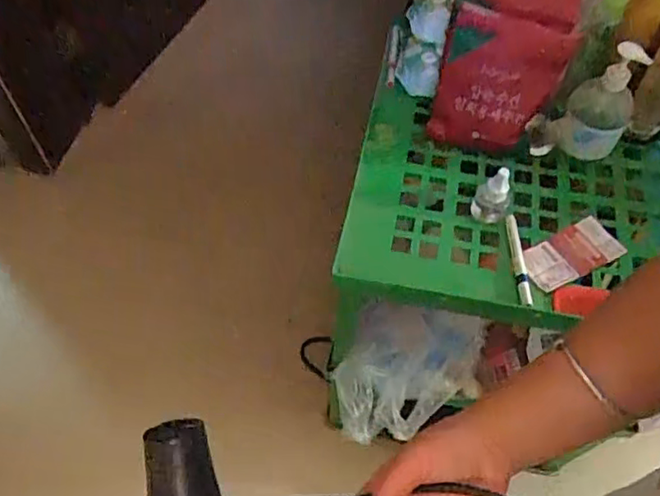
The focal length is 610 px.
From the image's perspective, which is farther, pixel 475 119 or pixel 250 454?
pixel 250 454

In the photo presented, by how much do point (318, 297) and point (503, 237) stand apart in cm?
58.8

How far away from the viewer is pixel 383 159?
2.785 ft

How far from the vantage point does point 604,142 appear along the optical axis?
82.3cm

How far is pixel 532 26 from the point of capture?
76.0cm

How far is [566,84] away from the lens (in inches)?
31.67

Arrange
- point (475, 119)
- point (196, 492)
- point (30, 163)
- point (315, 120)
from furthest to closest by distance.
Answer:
point (30, 163) → point (315, 120) → point (475, 119) → point (196, 492)

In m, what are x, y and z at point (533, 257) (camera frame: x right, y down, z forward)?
(0.256, 0.012, 0.763)

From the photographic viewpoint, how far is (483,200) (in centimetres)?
76.6

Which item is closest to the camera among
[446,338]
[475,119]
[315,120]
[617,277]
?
[617,277]

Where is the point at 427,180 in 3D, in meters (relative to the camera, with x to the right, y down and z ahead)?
(0.134, -0.094, 0.837)

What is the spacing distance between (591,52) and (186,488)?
27.85 inches

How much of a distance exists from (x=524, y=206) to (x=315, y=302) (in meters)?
0.598

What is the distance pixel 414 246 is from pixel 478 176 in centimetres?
15.6

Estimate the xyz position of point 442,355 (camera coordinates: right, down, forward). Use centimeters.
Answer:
(16.9, 16.3, 91.6)

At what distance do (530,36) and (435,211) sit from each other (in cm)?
25.0

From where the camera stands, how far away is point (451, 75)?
78.0cm

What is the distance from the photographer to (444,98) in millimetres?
797

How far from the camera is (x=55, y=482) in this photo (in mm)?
1158

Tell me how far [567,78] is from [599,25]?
7.2 cm

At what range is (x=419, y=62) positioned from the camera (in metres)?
0.875

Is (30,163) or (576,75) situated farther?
(30,163)

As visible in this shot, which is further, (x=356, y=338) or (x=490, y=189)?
(x=356, y=338)
